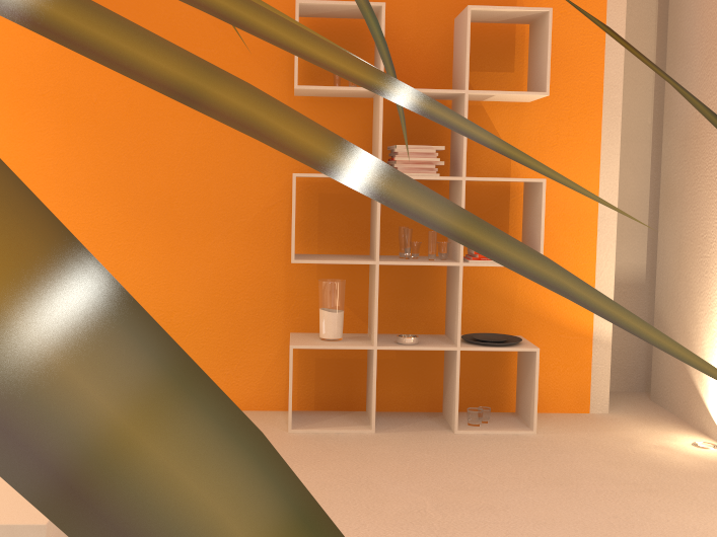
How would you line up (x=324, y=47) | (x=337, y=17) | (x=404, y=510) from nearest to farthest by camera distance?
1. (x=324, y=47)
2. (x=404, y=510)
3. (x=337, y=17)

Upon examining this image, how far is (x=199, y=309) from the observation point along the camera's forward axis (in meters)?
4.55

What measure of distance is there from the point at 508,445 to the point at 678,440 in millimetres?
840

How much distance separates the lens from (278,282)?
456cm

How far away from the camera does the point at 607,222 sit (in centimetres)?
465

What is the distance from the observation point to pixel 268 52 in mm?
4447

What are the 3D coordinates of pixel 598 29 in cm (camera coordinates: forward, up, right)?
(455, 121, 122)

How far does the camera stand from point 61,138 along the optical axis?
442cm

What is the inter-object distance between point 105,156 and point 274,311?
114 cm

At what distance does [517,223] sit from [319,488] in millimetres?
1844

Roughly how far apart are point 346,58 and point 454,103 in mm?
4192

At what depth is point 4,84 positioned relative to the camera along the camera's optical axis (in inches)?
172

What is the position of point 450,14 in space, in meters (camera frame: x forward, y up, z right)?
(4.49, 1.27, 0.46)

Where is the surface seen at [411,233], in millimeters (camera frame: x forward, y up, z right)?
(4309, 168, 252)

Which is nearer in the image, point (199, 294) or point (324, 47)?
point (324, 47)

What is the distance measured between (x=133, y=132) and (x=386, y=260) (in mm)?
1423

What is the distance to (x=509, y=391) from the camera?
15.4ft

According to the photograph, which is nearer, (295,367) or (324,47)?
(324,47)

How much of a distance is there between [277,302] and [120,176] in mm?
1006

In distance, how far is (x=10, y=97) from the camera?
438 cm

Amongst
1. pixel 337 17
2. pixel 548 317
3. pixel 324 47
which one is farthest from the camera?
pixel 548 317

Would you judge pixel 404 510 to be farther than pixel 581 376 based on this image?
No

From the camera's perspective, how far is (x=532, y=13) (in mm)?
4196
